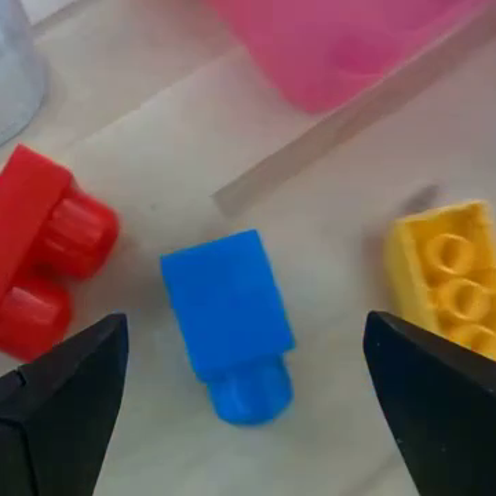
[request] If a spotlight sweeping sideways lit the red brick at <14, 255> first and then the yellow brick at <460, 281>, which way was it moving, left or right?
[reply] right
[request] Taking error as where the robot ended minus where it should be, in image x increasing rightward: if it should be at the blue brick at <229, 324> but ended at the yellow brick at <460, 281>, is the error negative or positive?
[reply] positive
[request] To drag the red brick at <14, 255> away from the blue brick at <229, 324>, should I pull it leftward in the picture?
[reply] yes
